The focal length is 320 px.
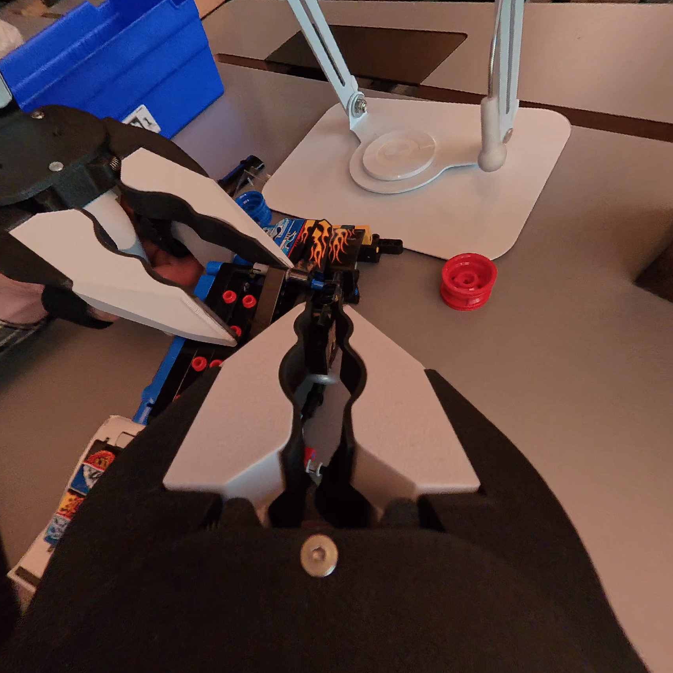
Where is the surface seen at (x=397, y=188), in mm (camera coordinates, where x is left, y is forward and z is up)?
(-48, 258, 119)

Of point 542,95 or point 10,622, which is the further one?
point 542,95

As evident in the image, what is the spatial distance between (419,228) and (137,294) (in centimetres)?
19.6

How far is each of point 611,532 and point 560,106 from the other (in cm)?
31.0

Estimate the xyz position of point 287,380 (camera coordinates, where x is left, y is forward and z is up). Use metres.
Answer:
(0.014, 0.091, -0.013)

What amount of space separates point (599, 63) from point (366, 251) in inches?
11.02

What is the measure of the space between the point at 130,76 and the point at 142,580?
0.468m

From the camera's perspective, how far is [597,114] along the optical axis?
0.845 feet

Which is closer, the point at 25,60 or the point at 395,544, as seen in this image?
the point at 395,544

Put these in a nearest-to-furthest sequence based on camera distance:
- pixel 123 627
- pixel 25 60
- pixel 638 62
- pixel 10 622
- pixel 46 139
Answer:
pixel 123 627, pixel 46 139, pixel 10 622, pixel 638 62, pixel 25 60

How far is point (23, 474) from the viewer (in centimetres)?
22.3

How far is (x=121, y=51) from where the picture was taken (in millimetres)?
315

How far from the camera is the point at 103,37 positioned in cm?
43.4

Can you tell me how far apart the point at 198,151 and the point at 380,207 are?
0.842 feet

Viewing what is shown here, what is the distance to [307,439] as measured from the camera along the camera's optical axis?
191mm

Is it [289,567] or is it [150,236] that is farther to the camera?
[150,236]

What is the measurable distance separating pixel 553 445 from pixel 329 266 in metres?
0.146

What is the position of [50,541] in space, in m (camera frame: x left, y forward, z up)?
(0.185, 0.196, -0.132)

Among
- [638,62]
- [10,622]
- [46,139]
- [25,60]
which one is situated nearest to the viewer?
[46,139]

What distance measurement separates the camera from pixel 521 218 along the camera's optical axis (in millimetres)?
225

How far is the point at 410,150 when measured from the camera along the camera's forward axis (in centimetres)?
26.9

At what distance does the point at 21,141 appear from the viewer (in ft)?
0.465

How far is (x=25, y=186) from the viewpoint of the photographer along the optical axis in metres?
0.131
